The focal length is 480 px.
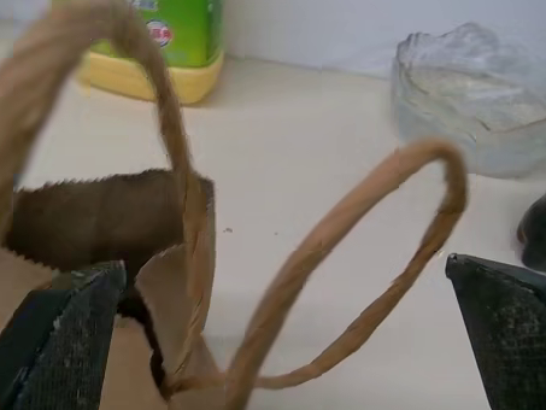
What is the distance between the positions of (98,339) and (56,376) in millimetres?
18

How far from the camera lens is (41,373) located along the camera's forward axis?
0.06m

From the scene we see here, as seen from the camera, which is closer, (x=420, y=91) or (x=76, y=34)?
(x=76, y=34)

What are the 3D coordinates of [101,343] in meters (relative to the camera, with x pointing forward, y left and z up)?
(0.085, 0.032, -0.026)

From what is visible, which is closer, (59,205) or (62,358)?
(62,358)

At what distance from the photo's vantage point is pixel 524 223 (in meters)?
0.34

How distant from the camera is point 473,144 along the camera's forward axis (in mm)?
405

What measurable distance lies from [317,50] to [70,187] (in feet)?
1.38

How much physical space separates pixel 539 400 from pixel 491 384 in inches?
0.52

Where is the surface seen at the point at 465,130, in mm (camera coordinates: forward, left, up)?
(399, -155, 60)

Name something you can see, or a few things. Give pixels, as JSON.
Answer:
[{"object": "thin tan string handles", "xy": [341, 244]}, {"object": "crinkled clear plastic bowl", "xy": [492, 93]}]

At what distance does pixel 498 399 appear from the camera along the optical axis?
8.3cm

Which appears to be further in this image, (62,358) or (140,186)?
(140,186)

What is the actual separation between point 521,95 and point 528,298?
46.1cm

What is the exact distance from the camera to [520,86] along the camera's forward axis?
1.592 ft

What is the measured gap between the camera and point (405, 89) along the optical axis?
0.42 meters

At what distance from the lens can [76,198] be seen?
0.14 m

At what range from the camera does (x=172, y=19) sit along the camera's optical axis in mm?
375
